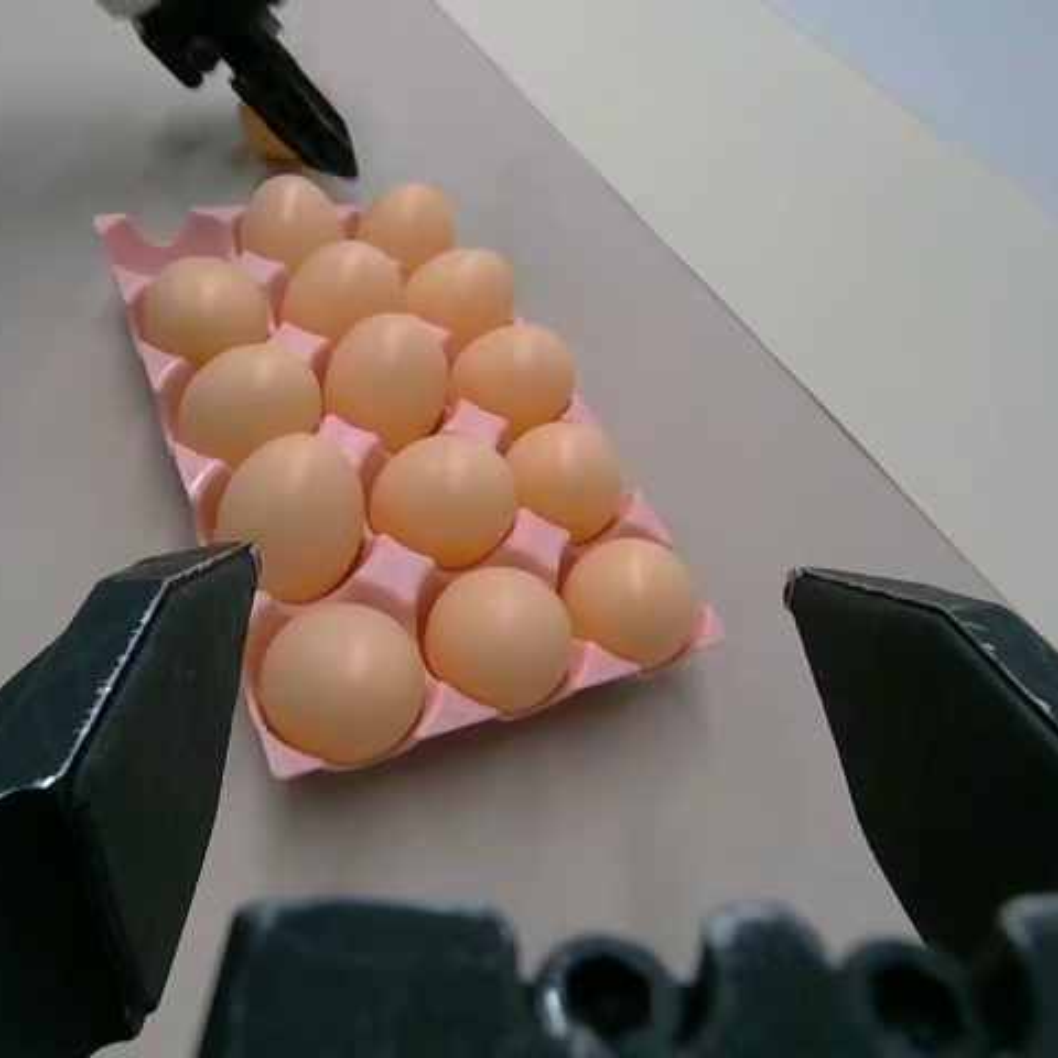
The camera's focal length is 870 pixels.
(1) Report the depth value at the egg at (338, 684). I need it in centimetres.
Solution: 19.9 cm
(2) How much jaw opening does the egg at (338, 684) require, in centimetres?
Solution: 4.0 cm
